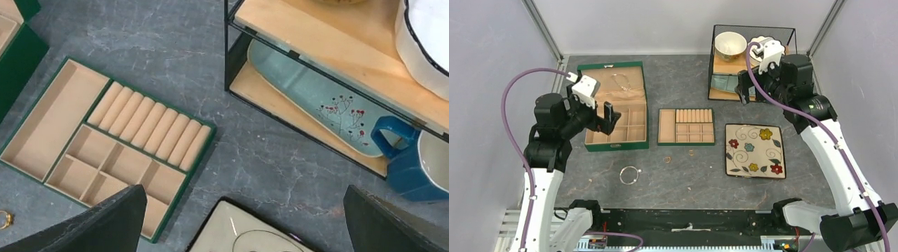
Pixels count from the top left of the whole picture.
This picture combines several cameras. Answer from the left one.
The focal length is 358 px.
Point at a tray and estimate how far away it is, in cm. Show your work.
Position in the image: (49, 112)
Edge pixels: (34, 105), (186, 185)
Size in pixels = sqrt((186 - 34)^2 + (185 - 105)^2) = 172 px
Physical size: about 21.5 cm
Distance from the camera = focal length * physical size / size in pixels = 358 * 21.5 / 172 = 44.8 cm
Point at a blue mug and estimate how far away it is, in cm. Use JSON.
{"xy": [440, 167], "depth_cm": 33.1}
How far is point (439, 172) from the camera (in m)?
0.33
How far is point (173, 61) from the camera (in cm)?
48.1
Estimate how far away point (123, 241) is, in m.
0.12
